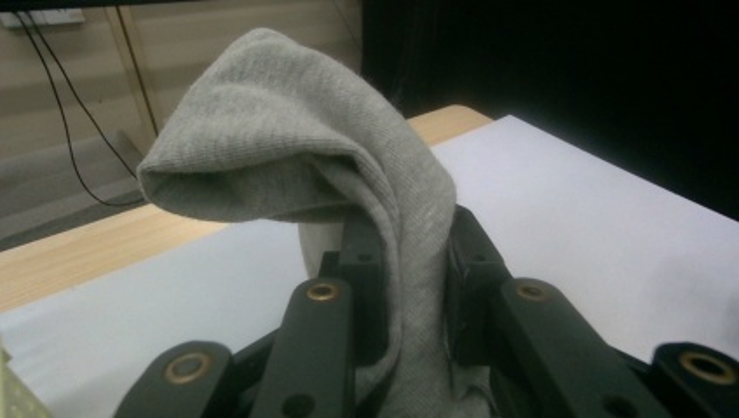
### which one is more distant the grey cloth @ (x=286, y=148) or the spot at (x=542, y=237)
The spot at (x=542, y=237)

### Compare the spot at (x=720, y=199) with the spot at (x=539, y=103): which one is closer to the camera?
The spot at (x=720, y=199)

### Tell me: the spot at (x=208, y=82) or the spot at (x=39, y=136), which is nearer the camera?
The spot at (x=208, y=82)

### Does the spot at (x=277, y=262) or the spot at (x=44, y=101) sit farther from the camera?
The spot at (x=44, y=101)

